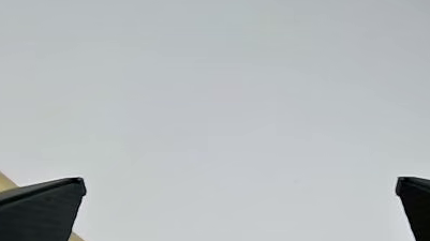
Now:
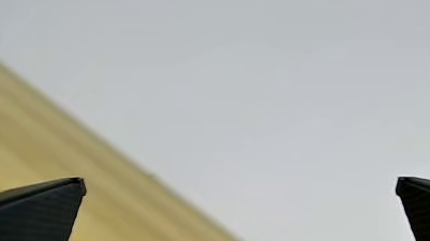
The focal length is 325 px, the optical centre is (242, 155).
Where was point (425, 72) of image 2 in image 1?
[345, 126]
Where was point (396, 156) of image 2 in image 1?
[319, 203]
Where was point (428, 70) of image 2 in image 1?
[348, 125]
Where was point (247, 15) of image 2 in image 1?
[185, 56]
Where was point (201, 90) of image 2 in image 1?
[132, 125]
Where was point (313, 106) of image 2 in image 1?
[245, 150]
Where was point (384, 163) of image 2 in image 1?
[308, 208]
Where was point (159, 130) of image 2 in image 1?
[82, 162]
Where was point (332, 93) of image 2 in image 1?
[264, 139]
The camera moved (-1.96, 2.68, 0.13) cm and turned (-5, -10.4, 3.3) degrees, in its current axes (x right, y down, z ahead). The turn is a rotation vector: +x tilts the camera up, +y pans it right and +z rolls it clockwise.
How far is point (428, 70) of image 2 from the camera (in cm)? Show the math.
In image 1: (348, 125)
Lens distortion: small
Without the rotation = (348, 125) rotated by (5, 10.4, -3.3) degrees = (417, 84)
Shift in y = 84 − 70 = 14 px
Pixels from centre = 84 − 155 = -71 px
Depth = (focal length × move down − pixels from centre × move ahead) / shift = (325 × 2.68 − (-71) × 0.13) / 14 = (871 − (-9.23)) / 14 = 880.23 / 14 = 62.9 cm
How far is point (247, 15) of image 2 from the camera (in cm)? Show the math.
In image 1: (185, 56)
Lens distortion: small
Without the rotation = (185, 56) rotated by (5, 10.4, -3.3) degrees = (237, 28)
Shift in y = 28 − 15 = 13 px
Pixels from centre = 28 − 155 = -127 px
Depth = (focal length × move down − pixels from centre × move ahead) / shift = (325 × 2.68 − (-127) × 0.13) / 13 = (871 − (-16.51)) / 13 = 887.51 / 13 = 68.3 cm
